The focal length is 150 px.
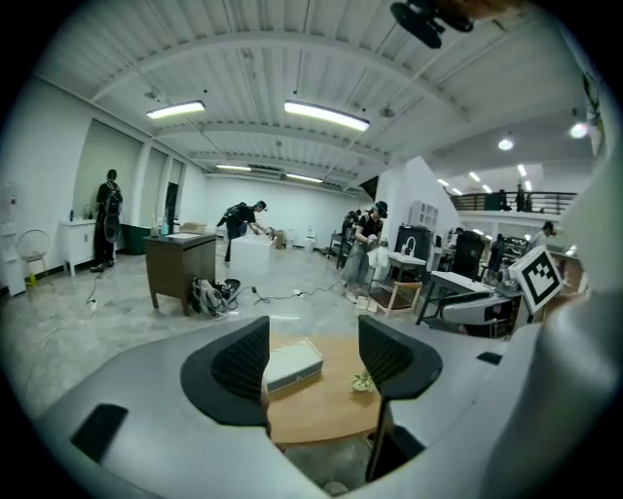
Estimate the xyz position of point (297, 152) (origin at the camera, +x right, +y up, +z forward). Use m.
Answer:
(-0.469, 2.508, 3.474)

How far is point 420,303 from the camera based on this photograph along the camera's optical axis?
185.1 centimetres

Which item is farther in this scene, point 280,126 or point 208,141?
point 208,141

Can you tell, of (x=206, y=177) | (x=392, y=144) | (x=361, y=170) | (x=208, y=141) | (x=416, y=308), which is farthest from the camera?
(x=206, y=177)

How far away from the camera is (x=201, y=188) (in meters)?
4.551

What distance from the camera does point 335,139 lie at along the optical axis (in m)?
2.560

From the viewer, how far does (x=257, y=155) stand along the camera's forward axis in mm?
3773

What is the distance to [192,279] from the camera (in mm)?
1221

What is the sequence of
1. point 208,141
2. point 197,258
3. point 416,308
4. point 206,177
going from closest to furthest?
1. point 197,258
2. point 416,308
3. point 208,141
4. point 206,177

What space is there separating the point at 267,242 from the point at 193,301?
177.3 centimetres

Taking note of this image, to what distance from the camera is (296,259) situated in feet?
13.345

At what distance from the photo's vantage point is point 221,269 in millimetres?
2454

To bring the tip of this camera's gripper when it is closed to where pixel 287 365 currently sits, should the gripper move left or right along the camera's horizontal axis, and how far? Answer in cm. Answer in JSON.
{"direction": "left", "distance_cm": 11.0}

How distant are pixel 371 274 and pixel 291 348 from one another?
7.922 ft

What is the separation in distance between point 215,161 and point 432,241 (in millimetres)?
6275

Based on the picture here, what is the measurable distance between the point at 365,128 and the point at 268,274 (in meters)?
2.900

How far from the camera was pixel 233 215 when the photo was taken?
2532mm

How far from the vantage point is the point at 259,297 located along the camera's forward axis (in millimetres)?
1820

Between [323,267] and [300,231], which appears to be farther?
[300,231]

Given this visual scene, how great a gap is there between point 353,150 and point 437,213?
3192 mm

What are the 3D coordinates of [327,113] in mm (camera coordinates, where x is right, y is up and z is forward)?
(160, 1735, 1508)

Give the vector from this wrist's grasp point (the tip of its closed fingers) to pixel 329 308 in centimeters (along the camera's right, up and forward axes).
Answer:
(18.3, -75.9, 174.6)

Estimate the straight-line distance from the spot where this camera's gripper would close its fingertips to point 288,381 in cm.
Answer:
53.6

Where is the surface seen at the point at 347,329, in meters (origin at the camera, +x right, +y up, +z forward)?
(0.345, -0.896, 1.449)

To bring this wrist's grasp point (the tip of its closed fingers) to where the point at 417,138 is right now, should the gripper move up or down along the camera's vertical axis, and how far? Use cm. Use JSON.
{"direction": "up", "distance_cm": 193.2}

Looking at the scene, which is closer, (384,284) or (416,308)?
(416,308)

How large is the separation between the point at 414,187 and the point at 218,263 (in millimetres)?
5095
